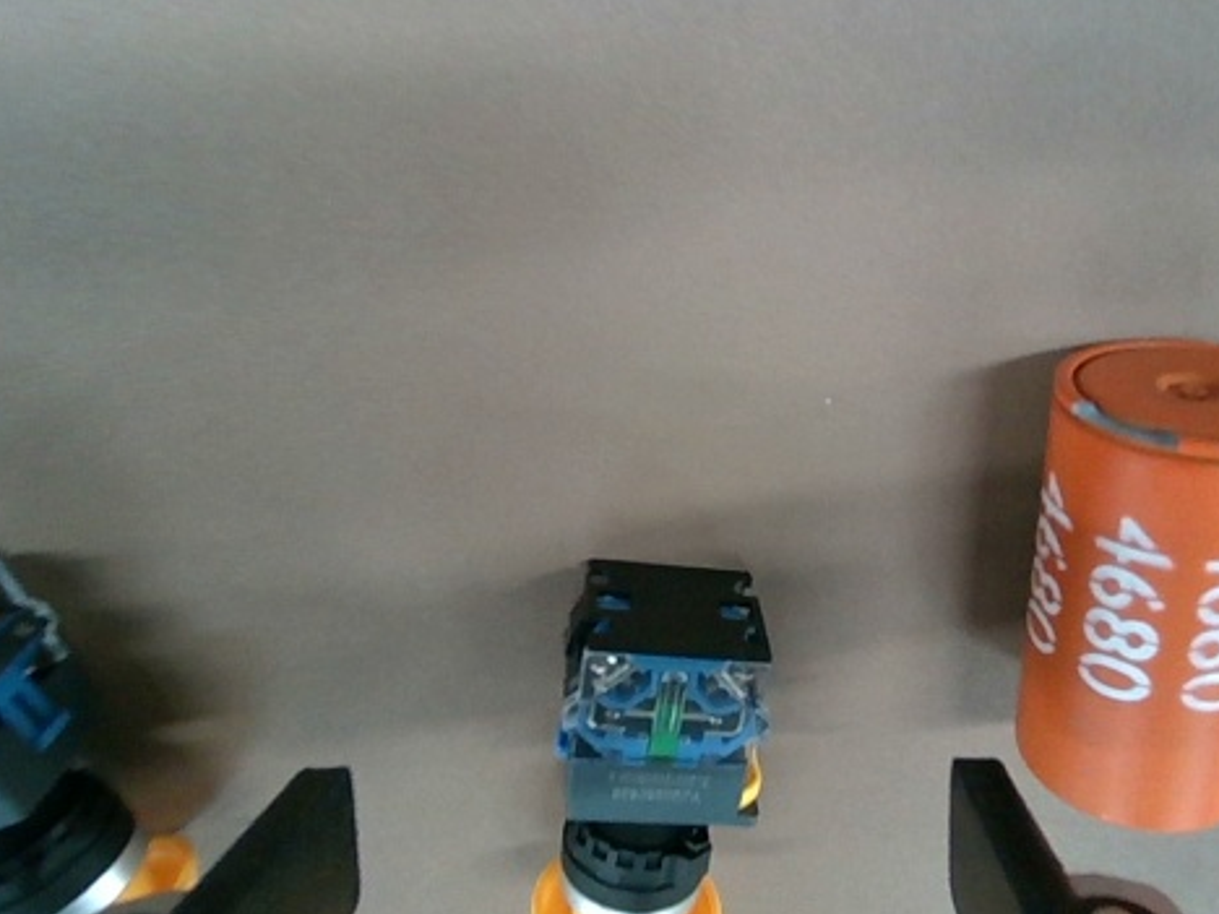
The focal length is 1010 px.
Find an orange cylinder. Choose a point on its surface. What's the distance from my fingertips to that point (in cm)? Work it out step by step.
Where the fingertips would meet: pixel (658, 786), depth ≈ 16.4 cm
Orange cylinder: pixel (1191, 459), depth ≈ 15.3 cm
Forward = object depth - fingertip depth = 15.3 - 16.4 = -1.1 cm
Right of the fingertips ≈ 8.2 cm
Down from the fingertips ≈ -5.4 cm
Distance = sqrt(forward^2 + right^2 + down^2) = sqrt((-1.1)^2 + 8.2^2 + (-5.4)^2) = 9.9 cm
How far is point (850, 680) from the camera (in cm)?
21.3
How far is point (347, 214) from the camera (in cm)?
16.2
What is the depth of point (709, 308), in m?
0.175
